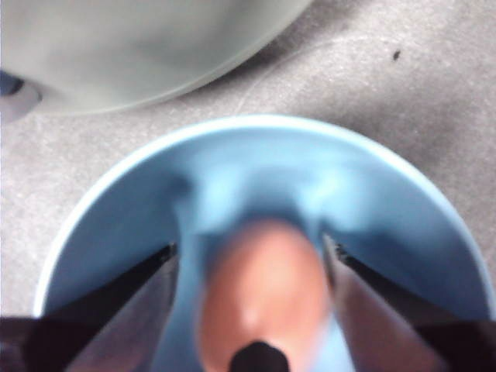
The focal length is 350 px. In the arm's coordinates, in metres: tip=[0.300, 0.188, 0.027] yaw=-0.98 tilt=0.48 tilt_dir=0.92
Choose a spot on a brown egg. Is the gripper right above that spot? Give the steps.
Brown egg: pixel (267, 294)
Going straight down, the gripper lands at: (253, 252)
Gap right in the picture ≈ 0.008 m
Gap up in the picture ≈ -0.010 m
Picture right, in the arm's axes = (cos(yaw), sin(yaw)) = (cos(-0.98), sin(-0.98)) = (0.557, -0.830)
Picture up, in the arm's axes = (-sin(yaw), cos(yaw)) = (0.830, 0.557)
Move = gap right × picture right + gap up × picture up = 0.008 × (0.557, -0.830) + (-0.010) × (0.830, 0.557) = (-0.004, -0.012) m
Goal = tip + move = (0.300, 0.188) + (-0.004, -0.012) = (0.296, 0.176) m
Distance to move = √((-0.004)² + (-0.012)²) = 0.013 m
Lined up (within 0.02 m)? 0.013 < 0.02, so yes
